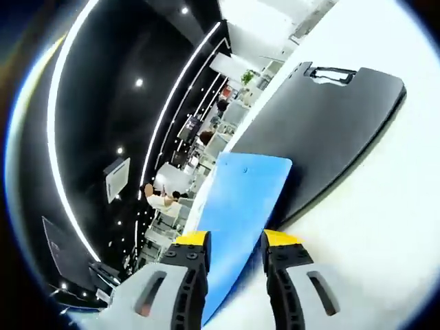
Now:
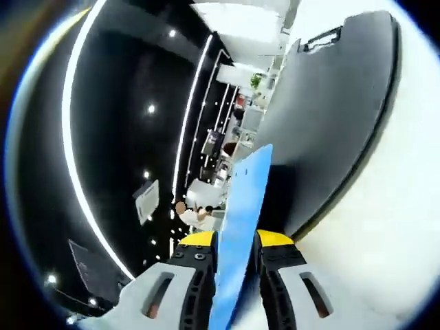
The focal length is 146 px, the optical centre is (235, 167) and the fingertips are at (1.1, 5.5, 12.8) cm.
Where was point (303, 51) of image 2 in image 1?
[309, 76]
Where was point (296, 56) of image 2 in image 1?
[301, 78]
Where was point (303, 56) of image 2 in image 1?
[308, 80]
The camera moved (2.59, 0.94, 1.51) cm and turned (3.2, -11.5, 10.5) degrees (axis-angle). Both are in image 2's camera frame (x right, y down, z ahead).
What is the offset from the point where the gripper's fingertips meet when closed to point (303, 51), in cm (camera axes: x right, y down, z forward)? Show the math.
Match in image 1: (309, 76)
Lens distortion: too large to triangulate
Depth by eye ≈ 15.2 cm
Right of the camera ≈ 10.4 cm
Down from the camera ≈ -17.6 cm
Offset = (right, down, depth) - fingertips = (10.4, -17.6, 15.2) - (1.1, 5.5, 12.8) = (9.3, -23.1, 2.4) cm
Between the fingers? no
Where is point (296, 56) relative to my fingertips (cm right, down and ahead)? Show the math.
Match in image 1: (301, 78)
Lens distortion: too large to triangulate
Depth by eye ≈ 17.9 cm
Right of the camera ≈ 10.4 cm
Down from the camera ≈ -18.9 cm
Offset = (right, down, depth) - fingertips = (10.4, -18.9, 17.9) - (1.1, 5.5, 12.8) = (9.3, -24.4, 5.1) cm
Between the fingers? no
